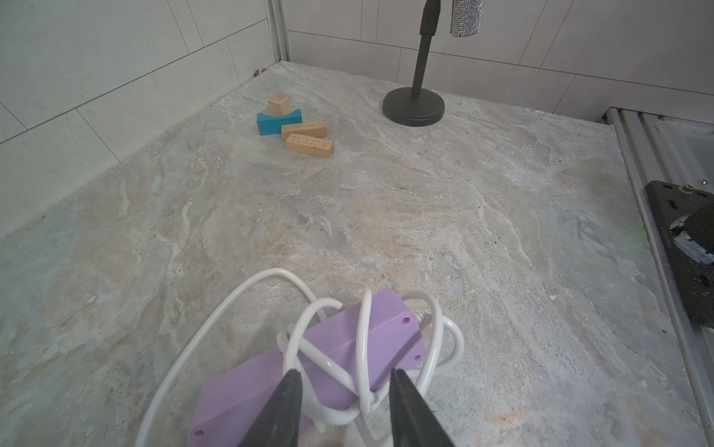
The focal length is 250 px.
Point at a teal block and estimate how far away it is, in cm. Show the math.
Position in the image: (269, 123)
Opposite edges: (257, 124), (302, 120)
Apparent span = sqrt((302 - 257)**2 + (124 - 120)**2) = 45 px
Actual span ~ 7.3 cm
Depth = focal length * actual span / apparent span = 250 * 7.3 / 45 = 40.6 cm
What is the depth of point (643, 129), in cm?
42.6
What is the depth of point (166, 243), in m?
0.293
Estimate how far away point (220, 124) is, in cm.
44.6
